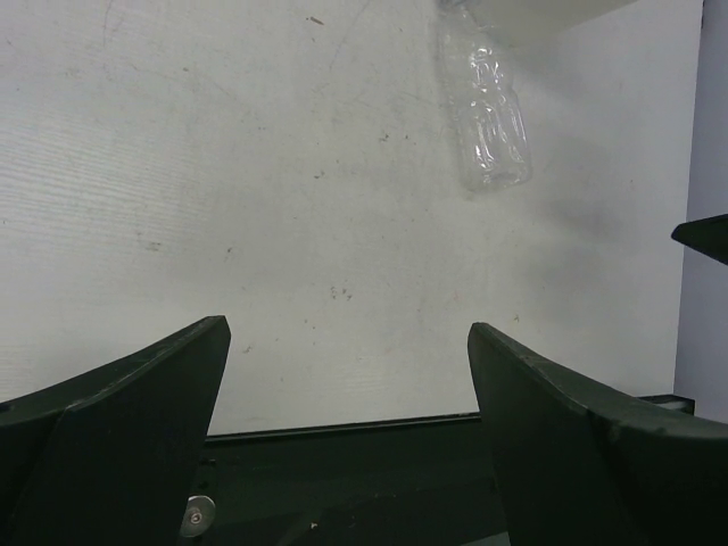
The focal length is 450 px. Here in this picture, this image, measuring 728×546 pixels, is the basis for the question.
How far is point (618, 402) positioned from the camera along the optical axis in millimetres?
82

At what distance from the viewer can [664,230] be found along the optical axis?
715 millimetres

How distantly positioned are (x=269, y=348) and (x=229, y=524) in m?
0.141

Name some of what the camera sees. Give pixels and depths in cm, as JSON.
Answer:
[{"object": "bottle", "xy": [488, 114], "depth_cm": 49.0}]

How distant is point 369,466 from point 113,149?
34.0 cm

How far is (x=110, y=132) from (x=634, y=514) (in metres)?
0.341

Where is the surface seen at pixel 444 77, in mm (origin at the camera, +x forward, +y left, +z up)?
(454, -84, 204)

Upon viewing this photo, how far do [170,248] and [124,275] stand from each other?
0.035m

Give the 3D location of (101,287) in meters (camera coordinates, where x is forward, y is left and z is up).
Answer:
(0.299, 0.175, -0.006)

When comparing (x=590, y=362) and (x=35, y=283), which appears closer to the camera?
(x=35, y=283)

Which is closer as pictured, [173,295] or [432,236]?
[173,295]

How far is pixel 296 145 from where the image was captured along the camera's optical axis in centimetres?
37.1

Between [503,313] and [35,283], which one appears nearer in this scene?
[35,283]

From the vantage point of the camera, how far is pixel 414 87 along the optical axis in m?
0.435

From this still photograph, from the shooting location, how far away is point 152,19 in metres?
0.310

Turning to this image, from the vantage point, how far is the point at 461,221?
1.554ft

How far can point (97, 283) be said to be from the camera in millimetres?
298

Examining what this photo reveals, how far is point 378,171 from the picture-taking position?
1.362 feet
